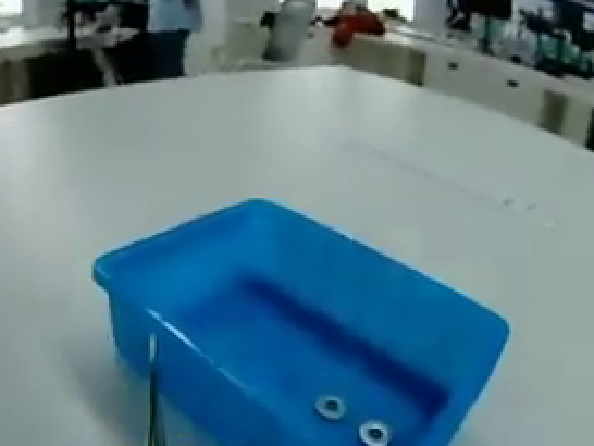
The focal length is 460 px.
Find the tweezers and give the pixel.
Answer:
[151, 412]

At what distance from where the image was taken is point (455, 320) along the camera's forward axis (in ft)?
0.698

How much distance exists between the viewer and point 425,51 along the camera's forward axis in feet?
8.460

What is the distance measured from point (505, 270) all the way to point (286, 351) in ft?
0.713

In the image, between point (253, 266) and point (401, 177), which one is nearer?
point (253, 266)

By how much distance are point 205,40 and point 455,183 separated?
138.16 inches

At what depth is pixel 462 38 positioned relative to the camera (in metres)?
4.714

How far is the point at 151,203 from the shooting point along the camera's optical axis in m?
0.372

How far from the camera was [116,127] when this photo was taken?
21.73 inches

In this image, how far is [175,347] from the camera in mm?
173

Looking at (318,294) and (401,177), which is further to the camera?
(401,177)

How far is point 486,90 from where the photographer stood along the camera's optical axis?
235.4 centimetres

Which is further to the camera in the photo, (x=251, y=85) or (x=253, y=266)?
(x=251, y=85)

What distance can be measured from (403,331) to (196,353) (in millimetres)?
115

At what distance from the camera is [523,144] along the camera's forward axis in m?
0.750

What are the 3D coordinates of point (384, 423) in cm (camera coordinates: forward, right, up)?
(20.4, 4.7, -9.3)

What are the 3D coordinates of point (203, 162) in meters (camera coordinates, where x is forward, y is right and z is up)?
(0.467, -0.096, 0.063)

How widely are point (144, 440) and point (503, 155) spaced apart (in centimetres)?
65.3
